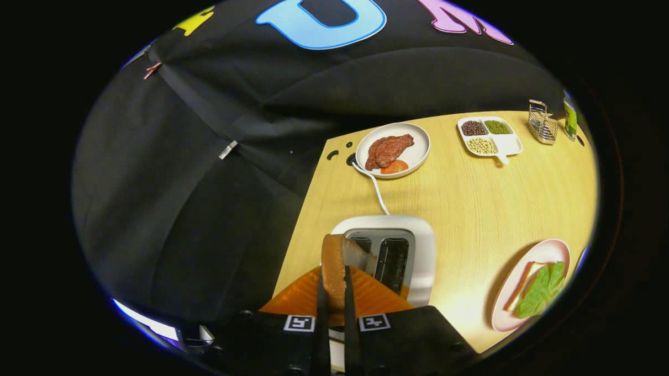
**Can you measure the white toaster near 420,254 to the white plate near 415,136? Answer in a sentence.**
The estimated distance from the white plate near 415,136 to the white toaster near 420,254 is 42.2 cm.

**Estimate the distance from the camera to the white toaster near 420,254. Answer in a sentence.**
The white toaster near 420,254 has a depth from the camera of 13.9 cm.

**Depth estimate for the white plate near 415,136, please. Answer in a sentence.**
The distance between the camera and the white plate near 415,136 comes out to 45.5 cm.

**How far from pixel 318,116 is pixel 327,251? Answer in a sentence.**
Measured in 3D, the distance from pixel 327,251 to pixel 318,116 is 62.5 cm.

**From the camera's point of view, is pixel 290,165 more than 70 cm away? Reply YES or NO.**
YES

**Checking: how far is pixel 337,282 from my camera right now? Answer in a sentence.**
The distance between the lens and pixel 337,282 is 10.6 cm.

